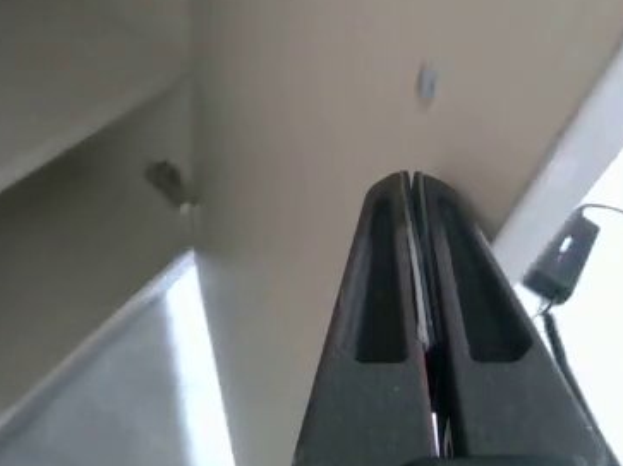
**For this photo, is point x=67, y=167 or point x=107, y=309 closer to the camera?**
Point x=107, y=309

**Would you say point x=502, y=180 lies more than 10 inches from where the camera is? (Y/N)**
N

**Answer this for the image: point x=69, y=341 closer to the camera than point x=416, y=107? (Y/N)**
N

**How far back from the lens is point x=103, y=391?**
About 28.3 inches

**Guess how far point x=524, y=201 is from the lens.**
About 4.4 inches

